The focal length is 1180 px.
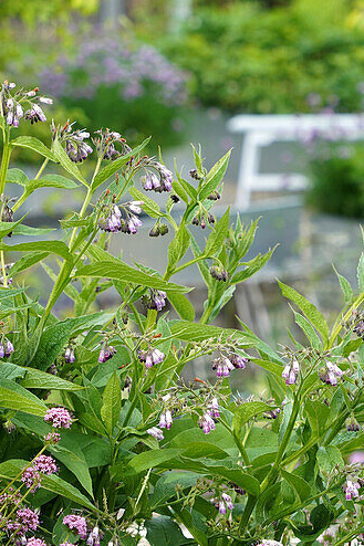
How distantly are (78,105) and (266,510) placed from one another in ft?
17.0

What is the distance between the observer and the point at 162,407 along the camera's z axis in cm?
174

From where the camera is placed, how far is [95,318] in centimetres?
190

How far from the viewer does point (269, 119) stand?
7.38 meters

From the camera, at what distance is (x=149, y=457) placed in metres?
1.77

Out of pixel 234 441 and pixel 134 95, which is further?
pixel 134 95

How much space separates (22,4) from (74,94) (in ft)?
6.59

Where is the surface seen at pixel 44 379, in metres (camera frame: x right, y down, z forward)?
(-0.20, 0.16, 1.74)

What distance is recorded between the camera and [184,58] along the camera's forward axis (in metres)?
9.92

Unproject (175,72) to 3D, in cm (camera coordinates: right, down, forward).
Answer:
(-4, -129, 761)

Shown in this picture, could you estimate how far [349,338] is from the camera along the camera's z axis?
1.85 meters

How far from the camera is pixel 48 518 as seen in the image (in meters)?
1.92

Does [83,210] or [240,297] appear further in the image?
[240,297]

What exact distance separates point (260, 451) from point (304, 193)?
514 cm

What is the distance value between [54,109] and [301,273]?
1627 millimetres

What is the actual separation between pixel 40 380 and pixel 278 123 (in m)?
5.74

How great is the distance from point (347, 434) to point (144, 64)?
19.0ft

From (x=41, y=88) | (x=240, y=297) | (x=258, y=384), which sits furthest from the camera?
(x=41, y=88)

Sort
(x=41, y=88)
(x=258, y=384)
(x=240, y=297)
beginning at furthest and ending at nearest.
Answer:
(x=41, y=88), (x=240, y=297), (x=258, y=384)

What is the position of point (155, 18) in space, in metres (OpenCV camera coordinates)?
(-0.26, -2.50, 11.61)

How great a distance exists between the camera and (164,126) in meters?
7.08

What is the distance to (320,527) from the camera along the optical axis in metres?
1.89

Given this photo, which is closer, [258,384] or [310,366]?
[310,366]
